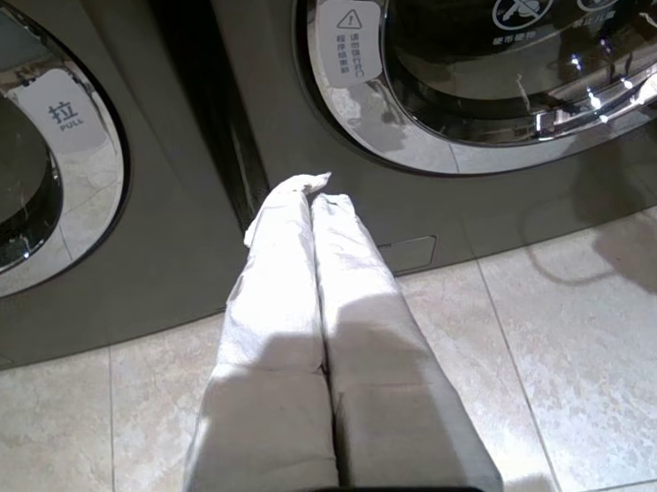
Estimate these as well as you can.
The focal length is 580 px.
quick check: the point at column 155, row 169 or the point at column 17, row 60 closer to cam?
Answer: point at column 17, row 60
Please estimate how far the point at column 515, row 453 lies from the point at column 468, row 196. Answer in metres.
Answer: 0.400
From the camera's point of view, is the point at column 453, row 262 or the point at column 538, row 97 farther away?
Answer: point at column 453, row 262
Tell me the distance from the camera to the point at column 102, row 253. Answer in metres.
Answer: 0.758
Compute the depth of the point at column 468, row 196 in camera coordinates. Answer in metres.
Answer: 0.835
The point at column 17, row 60 is how far from the point at column 538, row 97, in metres?
Answer: 0.540
how far away is the point at column 453, row 262 from the point at column 155, row 169
Answer in metres.
Answer: 0.582
